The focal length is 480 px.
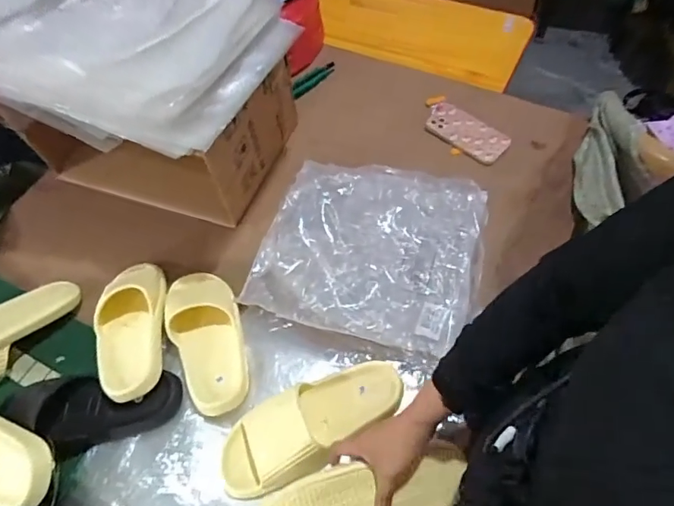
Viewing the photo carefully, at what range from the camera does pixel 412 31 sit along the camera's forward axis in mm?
1066

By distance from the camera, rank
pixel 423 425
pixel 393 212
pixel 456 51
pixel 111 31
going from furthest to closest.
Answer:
pixel 456 51, pixel 393 212, pixel 111 31, pixel 423 425

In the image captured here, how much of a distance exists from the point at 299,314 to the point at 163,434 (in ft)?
0.82

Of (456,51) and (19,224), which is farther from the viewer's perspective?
(456,51)

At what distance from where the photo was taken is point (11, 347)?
0.77 metres

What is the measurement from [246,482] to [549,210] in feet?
2.12

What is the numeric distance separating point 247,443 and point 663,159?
2.682 ft

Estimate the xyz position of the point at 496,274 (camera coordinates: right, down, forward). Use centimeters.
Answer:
(27.1, 3.7, 79.2)

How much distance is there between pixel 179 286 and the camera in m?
0.80

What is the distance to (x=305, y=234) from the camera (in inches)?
30.06

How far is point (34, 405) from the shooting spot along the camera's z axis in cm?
70.6

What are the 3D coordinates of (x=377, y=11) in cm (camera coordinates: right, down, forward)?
(9.8, -57.2, 113.3)

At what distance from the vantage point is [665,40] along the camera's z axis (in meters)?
1.46

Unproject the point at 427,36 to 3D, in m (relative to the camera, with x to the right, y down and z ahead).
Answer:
(0.205, -0.485, 1.060)

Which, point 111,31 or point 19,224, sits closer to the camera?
point 111,31

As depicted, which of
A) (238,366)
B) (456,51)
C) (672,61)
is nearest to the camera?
(238,366)

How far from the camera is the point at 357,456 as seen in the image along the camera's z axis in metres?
0.55

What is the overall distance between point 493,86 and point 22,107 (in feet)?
2.74

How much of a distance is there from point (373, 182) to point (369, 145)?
14.1 cm

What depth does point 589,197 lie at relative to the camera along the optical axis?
80.4 cm

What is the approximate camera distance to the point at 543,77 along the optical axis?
68.46 inches

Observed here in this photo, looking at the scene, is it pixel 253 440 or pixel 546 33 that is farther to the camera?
pixel 546 33

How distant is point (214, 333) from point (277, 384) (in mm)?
128
